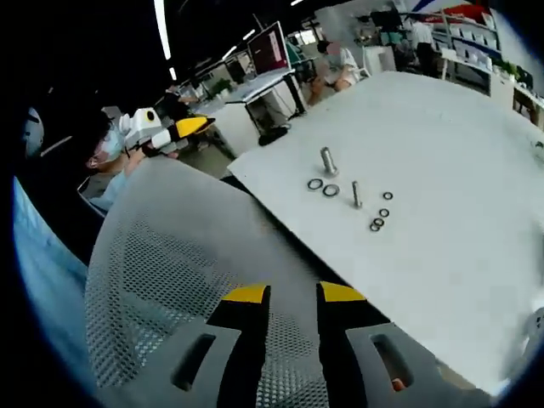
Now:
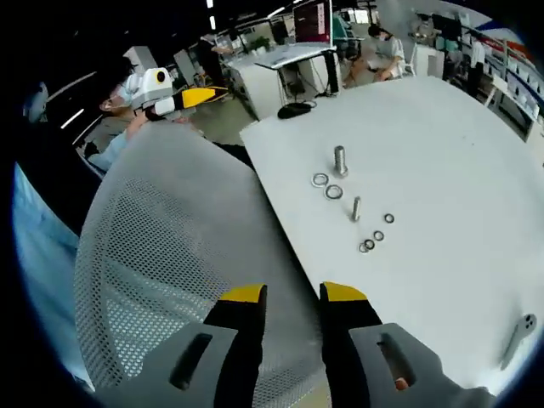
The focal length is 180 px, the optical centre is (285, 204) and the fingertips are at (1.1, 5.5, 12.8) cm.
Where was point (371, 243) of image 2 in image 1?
[380, 220]
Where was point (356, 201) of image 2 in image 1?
[354, 186]
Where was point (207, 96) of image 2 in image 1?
[200, 124]
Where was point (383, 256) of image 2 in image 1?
[392, 231]
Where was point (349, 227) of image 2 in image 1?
[354, 214]
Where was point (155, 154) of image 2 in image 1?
[157, 187]
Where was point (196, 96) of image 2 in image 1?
[190, 125]
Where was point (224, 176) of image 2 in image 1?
[225, 200]
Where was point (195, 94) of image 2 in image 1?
[189, 123]
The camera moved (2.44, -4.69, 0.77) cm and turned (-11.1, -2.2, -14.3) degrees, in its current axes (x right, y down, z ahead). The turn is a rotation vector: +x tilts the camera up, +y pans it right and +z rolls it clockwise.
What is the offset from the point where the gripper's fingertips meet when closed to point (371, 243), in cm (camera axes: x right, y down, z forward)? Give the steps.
Same point in image 1: (380, 220)
Lens distortion: small
Corrected for the turn = (380, 220) rotated by (11.1, 2.2, 14.3) degrees = (385, 209)
Parallax in y = 209 - 243 = -34 px
Pixels from centre = 209 - 204 = 5 px
Depth = (focal length * move down - pixels from centre * move ahead) / parallax = (180 * (-4.69) - 5 * 0.77) / (-34) = (-844.2 - 3.85) / (-34) = -848.05 / (-34) = 24.9 cm
Right of the camera ≈ 13.2 cm
Down from the camera ≈ 6.0 cm
From the fingertips = (right, down, depth) - fingertips = (13.2, 6.0, 24.9) - (1.1, 5.5, 12.8) = (12.1, 0.5, 12.1) cm
Between the fingers? no
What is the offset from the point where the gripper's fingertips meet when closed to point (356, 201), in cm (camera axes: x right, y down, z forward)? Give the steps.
Same point in image 1: (354, 186)
Lens distortion: small
Corrected for the turn = (354, 186) rotated by (11.1, 2.2, 14.3) degrees = (371, 169)
Parallax in y = 169 - 201 = -32 px
Pixels from centre = 169 - 204 = -35 px
Depth = (focal length * move down - pixels from centre * move ahead) / parallax = (180 * (-4.69) - (-35) * 0.77) / (-32) = (-844.2 - (-26.95)) / (-32) = -817.25 / (-32) = 25.5 cm
Right of the camera ≈ 10.6 cm
Down from the camera ≈ -0.3 cm
From the fingertips = (right, down, depth) - fingertips = (10.6, -0.3, 25.5) - (1.1, 5.5, 12.8) = (9.5, -5.8, 12.7) cm
Between the fingers? no
